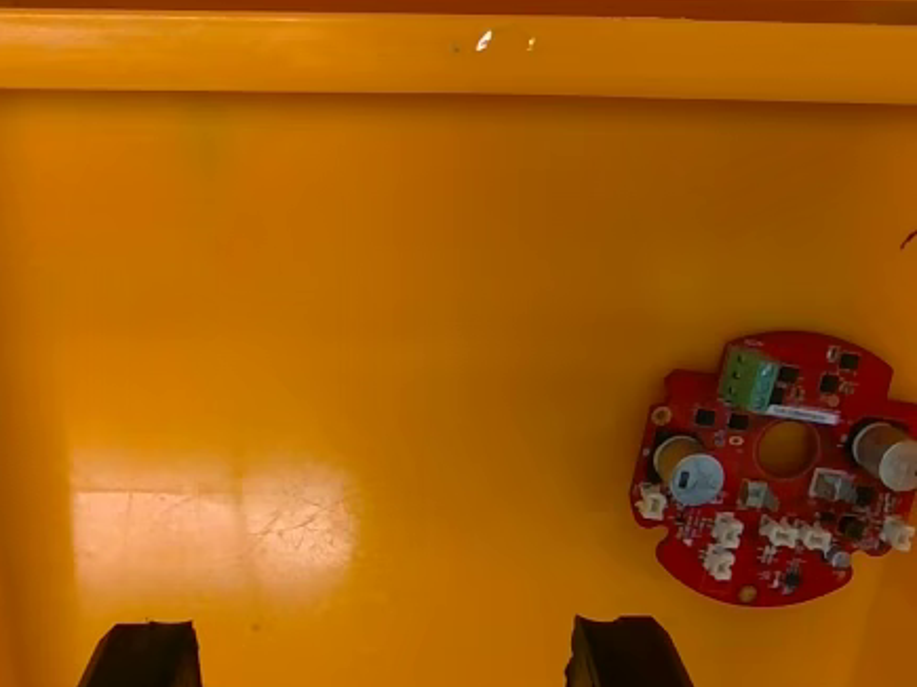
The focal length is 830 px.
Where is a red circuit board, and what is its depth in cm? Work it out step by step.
Position in the image: (831, 489)
Edges: (635, 469), (865, 469)
Span in the image = 865 - 635 = 230 px
Physical span: about 7.2 cm
Distance = focal length * physical span / span in the image = 830 * 7.2 / 230 = 26.0 cm
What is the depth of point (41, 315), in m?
0.244
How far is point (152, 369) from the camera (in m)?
0.250
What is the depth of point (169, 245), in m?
0.237
